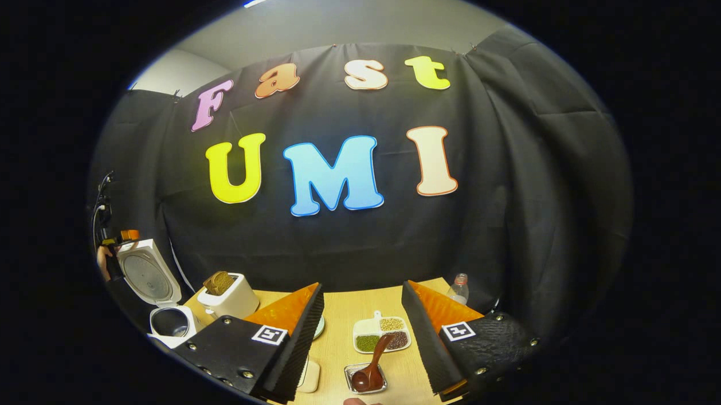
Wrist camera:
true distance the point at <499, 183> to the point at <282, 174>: 832mm.
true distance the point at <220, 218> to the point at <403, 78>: 1052mm.
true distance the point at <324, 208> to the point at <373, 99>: 516mm.
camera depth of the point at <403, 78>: 620mm.
